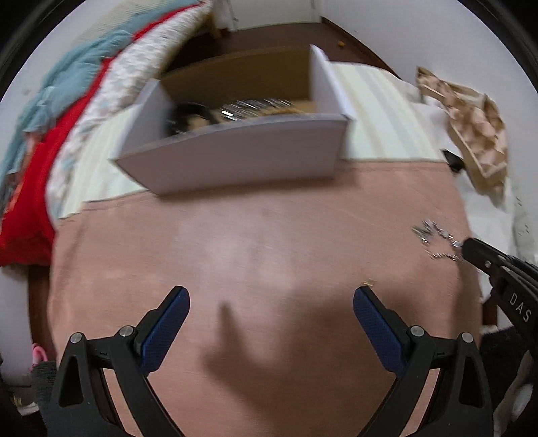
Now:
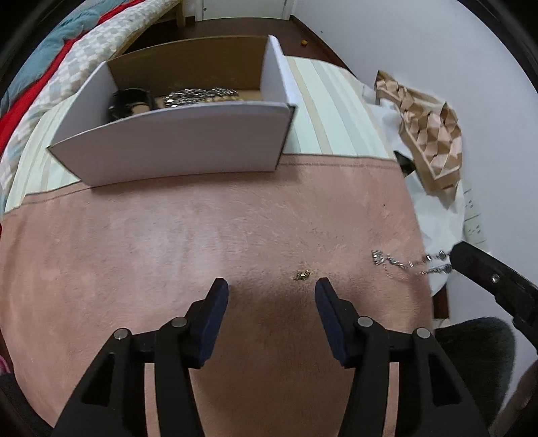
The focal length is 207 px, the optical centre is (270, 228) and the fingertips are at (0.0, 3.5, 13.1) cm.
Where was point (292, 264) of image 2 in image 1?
[355, 265]
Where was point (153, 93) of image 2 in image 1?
[208, 107]
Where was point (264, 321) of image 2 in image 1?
[327, 320]
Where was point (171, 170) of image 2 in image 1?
[236, 179]
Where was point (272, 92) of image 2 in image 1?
[326, 103]
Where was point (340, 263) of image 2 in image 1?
[398, 263]
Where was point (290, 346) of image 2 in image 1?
[350, 344]
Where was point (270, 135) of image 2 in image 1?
[329, 144]
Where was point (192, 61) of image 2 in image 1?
[242, 74]
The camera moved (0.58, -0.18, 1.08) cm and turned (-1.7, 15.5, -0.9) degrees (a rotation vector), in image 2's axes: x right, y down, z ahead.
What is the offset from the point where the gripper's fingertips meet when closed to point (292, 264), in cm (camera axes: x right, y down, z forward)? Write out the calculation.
In image 1: (355, 265)
Lens distortion: small
With the camera's turn undone = (355, 265) rotated by (1.7, -15.5, 0.9) degrees = (294, 257)
Parallax in y = 257 - 264 = -7 px, too small to triangulate
Estimated depth ≈ 14.3 cm
Right of the camera = (x - centre x) * depth / focal length = (292 - 270) * 14.3 / 207 = 1.5 cm
Down from the camera = (y - centre y) * depth / focal length = (264 - 228) * 14.3 / 207 = 2.5 cm
From the fingertips = (right, down, depth) - fingertips = (1.5, 2.5, 14.3) - (0.0, 3.5, 13.1) = (1.5, -1.0, 1.2) cm
Between the fingers? maybe
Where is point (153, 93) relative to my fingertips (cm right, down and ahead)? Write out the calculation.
In image 1: (208, 107)
Lens distortion: too large to triangulate
Estimated depth ≈ 16.4 cm
Right of the camera ≈ -12.9 cm
Down from the camera ≈ -14.8 cm
From the fingertips = (right, down, depth) - fingertips = (-12.9, -14.8, 16.4) - (0.0, 3.5, 13.1) = (-12.9, -18.3, 3.3) cm
Between the fingers? no
